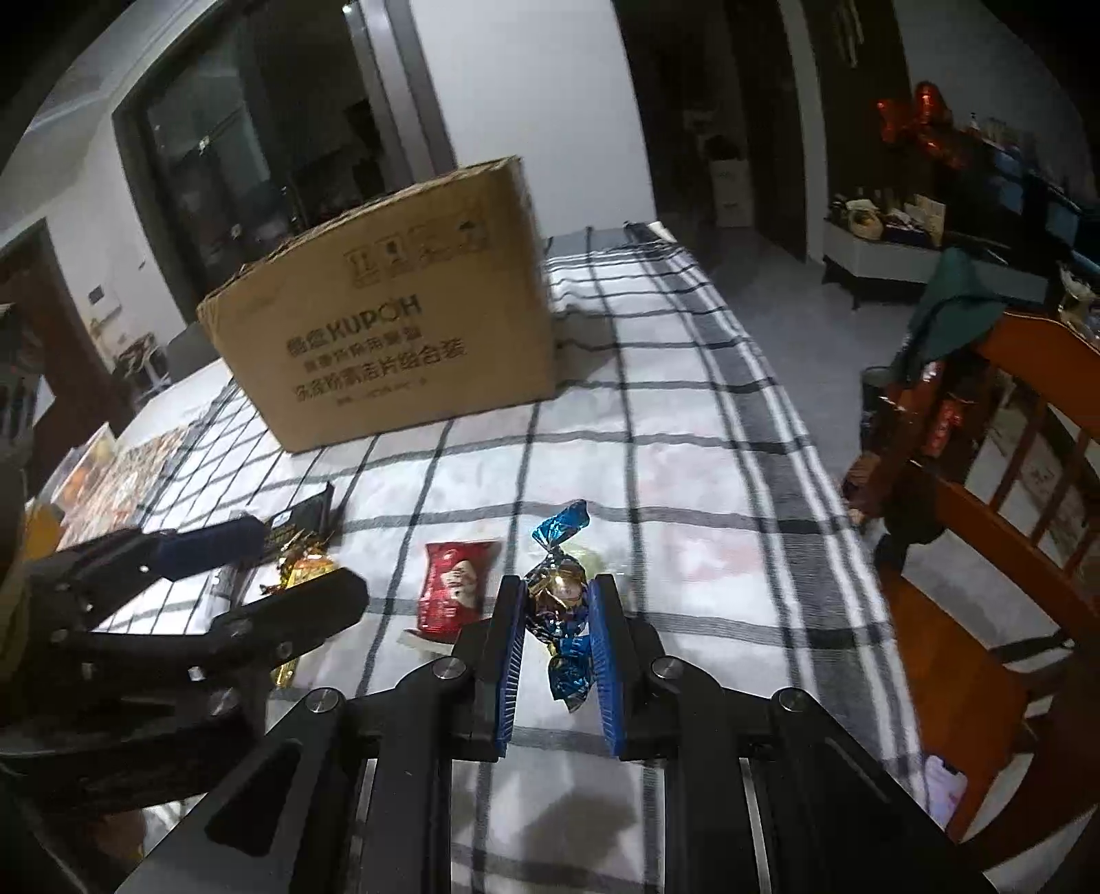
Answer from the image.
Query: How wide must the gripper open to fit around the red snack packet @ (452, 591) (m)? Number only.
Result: 0.026
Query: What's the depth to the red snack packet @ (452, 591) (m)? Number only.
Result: 0.166
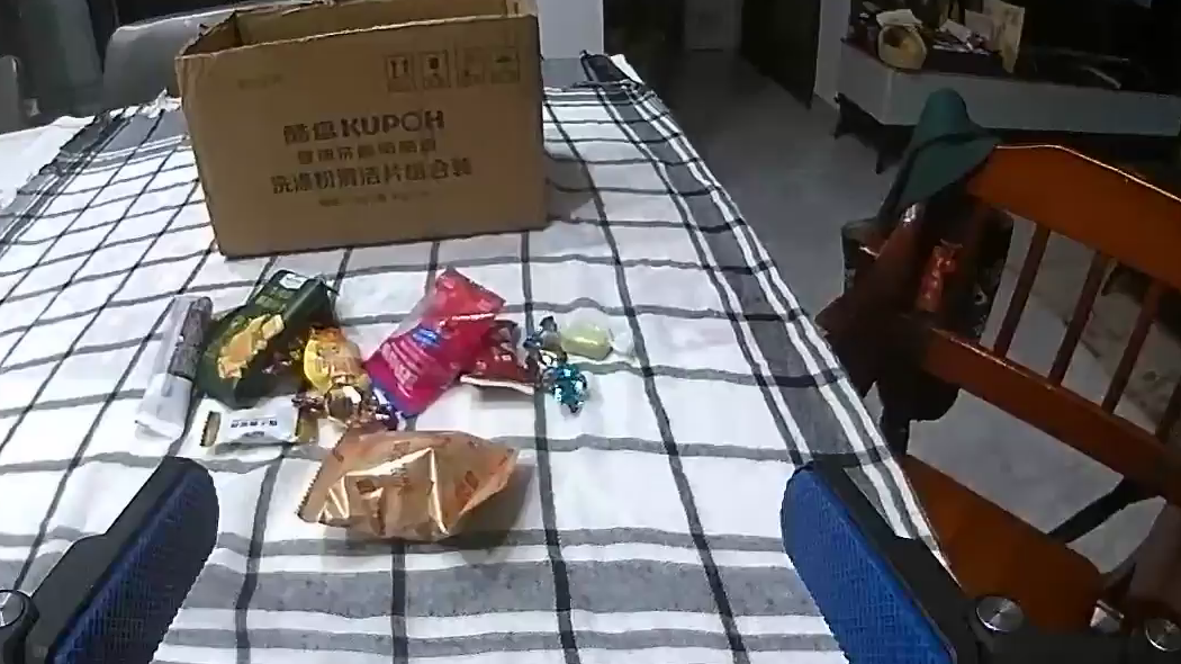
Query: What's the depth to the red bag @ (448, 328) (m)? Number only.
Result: 0.338
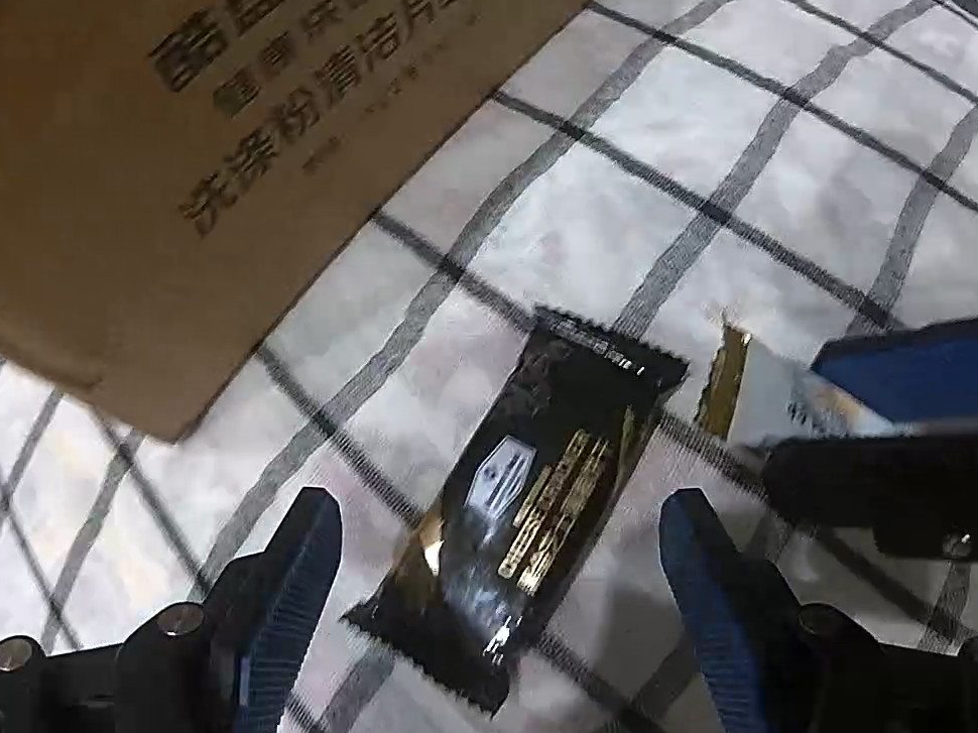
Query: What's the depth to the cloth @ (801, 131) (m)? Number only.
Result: 0.177
